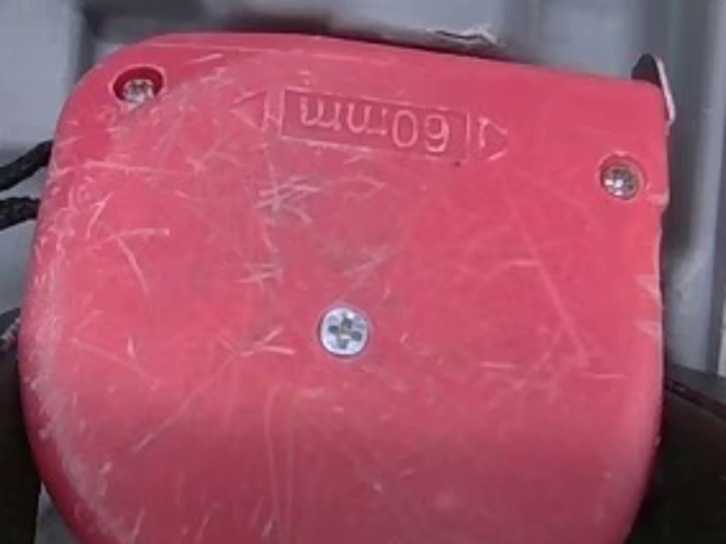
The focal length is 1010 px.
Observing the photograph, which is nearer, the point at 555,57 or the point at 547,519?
the point at 547,519

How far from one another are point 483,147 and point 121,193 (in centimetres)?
3.4

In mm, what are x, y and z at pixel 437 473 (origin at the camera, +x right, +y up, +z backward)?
(6, -17, -85)

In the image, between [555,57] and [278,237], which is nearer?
[278,237]

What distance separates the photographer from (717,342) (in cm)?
10.0

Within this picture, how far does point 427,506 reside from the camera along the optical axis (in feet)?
0.275

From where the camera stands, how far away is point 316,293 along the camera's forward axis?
3.45 inches

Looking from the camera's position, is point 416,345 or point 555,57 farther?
point 555,57

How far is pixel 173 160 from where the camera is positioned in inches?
3.54

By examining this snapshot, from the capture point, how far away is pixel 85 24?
10.7 centimetres

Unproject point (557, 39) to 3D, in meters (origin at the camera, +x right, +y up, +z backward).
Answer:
(0.021, 0.026, -0.114)

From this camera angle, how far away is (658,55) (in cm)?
11.2

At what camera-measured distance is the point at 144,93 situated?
0.093 metres

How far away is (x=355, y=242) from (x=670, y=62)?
0.044 meters

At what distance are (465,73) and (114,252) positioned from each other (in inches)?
1.49

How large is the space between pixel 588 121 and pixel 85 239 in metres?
0.049

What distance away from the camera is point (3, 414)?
3.27 inches

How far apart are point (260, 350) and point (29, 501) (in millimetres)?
26

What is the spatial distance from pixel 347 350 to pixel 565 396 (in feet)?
0.064

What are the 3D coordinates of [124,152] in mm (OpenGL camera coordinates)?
(-22, 11, -90)

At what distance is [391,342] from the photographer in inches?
3.43
